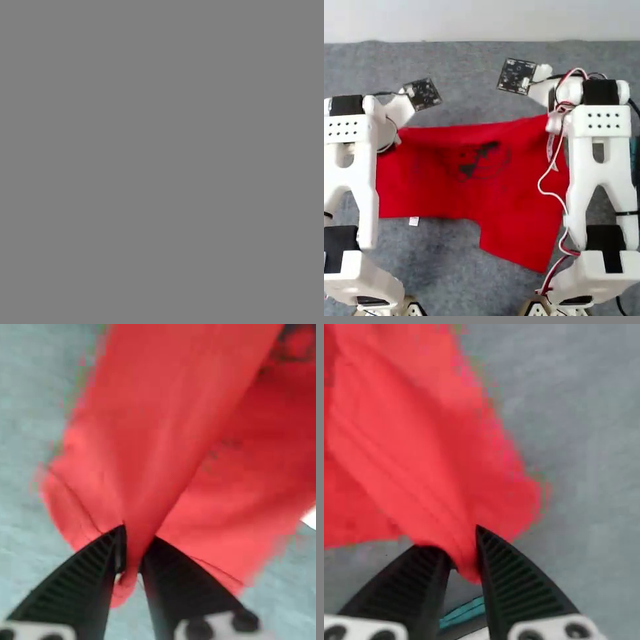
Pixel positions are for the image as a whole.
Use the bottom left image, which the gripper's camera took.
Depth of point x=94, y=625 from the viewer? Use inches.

Approx. 3.4 in.

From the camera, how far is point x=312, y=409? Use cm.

Approx. 17.7 cm.

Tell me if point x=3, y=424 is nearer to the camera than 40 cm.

Yes.

